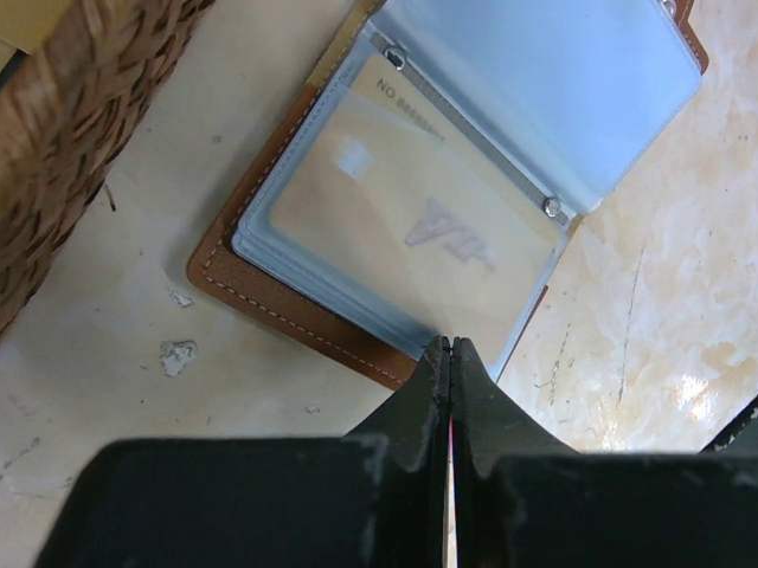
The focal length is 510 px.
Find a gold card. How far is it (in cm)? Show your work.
Pixel: (399, 204)
Edges: (377, 295), (474, 147)
Span in pixels = √((474 − 377)² + (295 − 147)²) = 177 px
Real span ≈ 5.2 cm
Distance from the camera = focal length × real span / span in pixels = 510 × 5.2 / 177 = 15.0 cm
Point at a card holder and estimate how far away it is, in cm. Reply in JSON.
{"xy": [340, 284], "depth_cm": 13.5}
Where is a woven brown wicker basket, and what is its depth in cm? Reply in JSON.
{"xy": [50, 133], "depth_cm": 5.1}
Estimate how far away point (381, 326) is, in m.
0.144
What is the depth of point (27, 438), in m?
0.113
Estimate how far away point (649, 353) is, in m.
0.225
